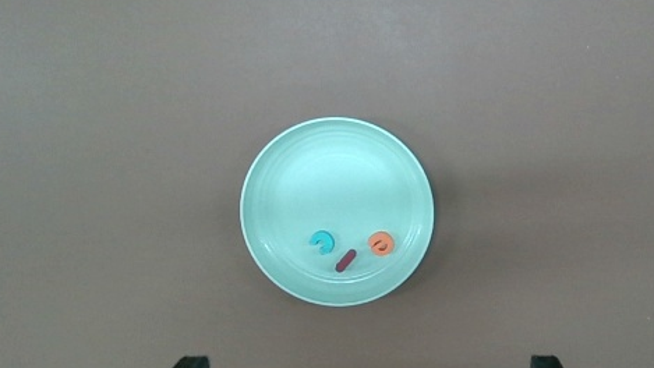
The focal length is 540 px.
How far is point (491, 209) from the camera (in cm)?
57.9
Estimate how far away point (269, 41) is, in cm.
55.2
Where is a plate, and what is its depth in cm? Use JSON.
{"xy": [335, 181], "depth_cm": 56.8}
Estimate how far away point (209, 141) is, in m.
0.566
